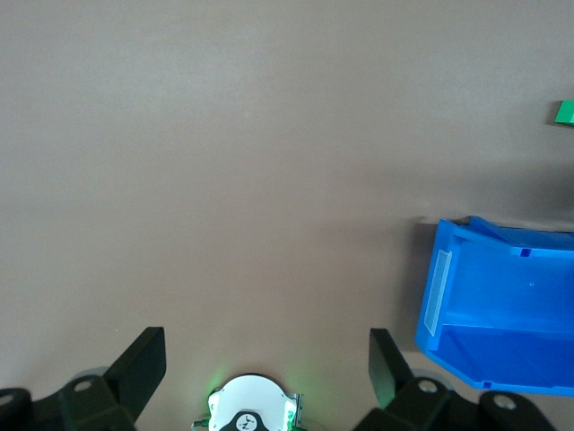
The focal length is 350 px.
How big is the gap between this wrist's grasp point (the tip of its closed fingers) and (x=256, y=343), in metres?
0.554

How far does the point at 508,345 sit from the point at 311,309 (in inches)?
14.14

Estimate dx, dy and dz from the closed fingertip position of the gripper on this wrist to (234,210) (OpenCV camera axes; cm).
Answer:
(-8.6, -7.8, 44.5)

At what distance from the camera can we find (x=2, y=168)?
1.998 ft

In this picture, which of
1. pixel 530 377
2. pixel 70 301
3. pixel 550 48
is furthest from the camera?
pixel 70 301

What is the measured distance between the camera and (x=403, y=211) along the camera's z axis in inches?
23.41

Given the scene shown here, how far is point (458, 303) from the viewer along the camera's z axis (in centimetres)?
63.9

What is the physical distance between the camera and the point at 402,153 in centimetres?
56.8

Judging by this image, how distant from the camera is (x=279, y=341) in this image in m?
0.680

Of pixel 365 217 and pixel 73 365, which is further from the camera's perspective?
pixel 73 365

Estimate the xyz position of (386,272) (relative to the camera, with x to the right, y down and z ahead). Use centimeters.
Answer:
(17.4, 9.6, 62.8)

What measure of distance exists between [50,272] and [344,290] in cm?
56.3

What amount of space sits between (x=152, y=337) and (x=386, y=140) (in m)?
0.506

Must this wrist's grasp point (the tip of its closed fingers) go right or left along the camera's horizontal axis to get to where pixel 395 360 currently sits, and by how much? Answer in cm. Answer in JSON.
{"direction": "right", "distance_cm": 4.7}

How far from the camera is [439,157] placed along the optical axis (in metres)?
0.566

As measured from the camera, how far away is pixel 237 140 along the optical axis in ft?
1.887

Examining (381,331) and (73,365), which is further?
(73,365)

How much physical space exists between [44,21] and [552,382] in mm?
978

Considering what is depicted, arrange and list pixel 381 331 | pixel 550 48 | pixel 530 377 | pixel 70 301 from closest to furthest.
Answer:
pixel 381 331 → pixel 550 48 → pixel 530 377 → pixel 70 301

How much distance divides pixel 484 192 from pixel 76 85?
0.697 meters

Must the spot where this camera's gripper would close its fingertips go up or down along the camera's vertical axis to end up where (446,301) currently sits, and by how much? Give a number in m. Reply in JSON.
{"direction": "down", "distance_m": 0.074}

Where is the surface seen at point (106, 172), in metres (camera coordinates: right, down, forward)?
(-0.320, -0.081, 0.602)

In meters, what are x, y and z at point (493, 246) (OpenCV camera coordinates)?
(0.292, 0.039, 0.494)

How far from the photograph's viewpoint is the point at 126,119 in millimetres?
575

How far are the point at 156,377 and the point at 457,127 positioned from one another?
563mm

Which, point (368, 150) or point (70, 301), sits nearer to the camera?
point (368, 150)

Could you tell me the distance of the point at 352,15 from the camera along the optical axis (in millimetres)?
514
